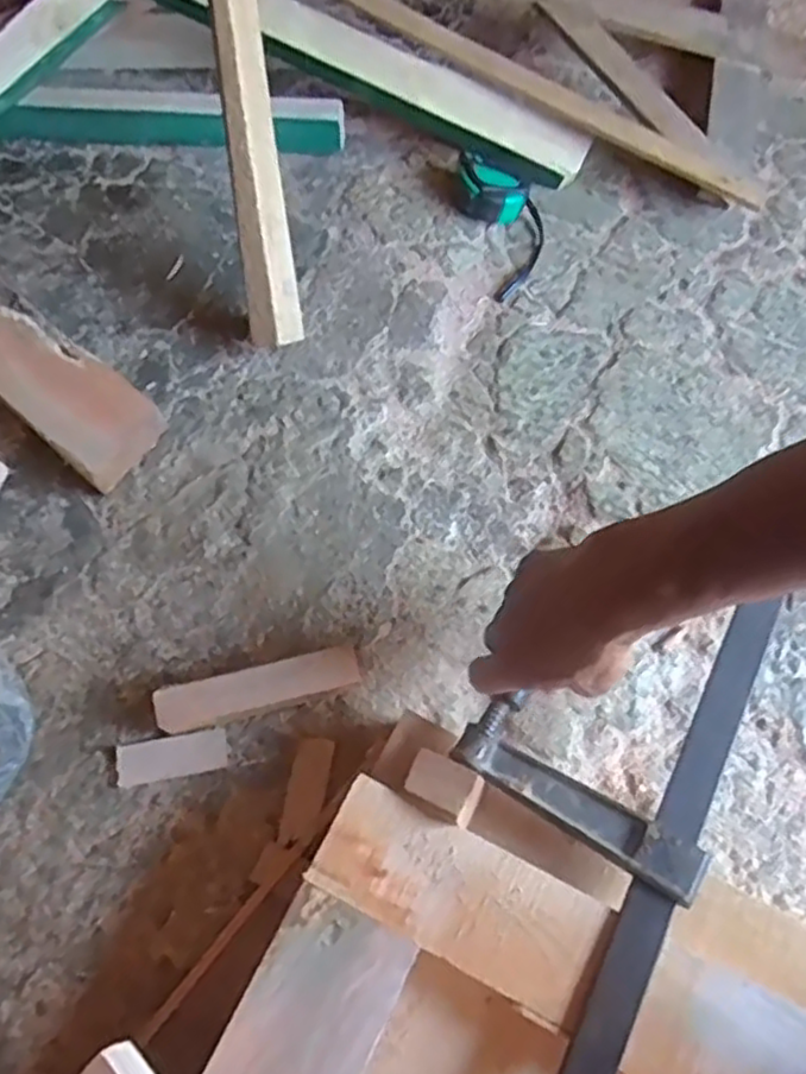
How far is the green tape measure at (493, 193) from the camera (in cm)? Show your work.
Edges: (476, 154), (476, 220)
Physical size ≈ 6.6 cm
Apparent size = 220 - 154 = 66 px
Focal length ≈ 800 px
Depth = focal length · physical size / apparent size = 800 · 6.6 / 66 = 80.0 cm
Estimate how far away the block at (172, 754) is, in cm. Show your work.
Edges: (115, 769), (228, 747)
Physical size ≈ 8.4 cm
Apparent size = √((228 - 115)² + (769 - 747)²) = 115 px
Depth = focal length · physical size / apparent size = 800 · 8.4 / 115 = 58.4 cm
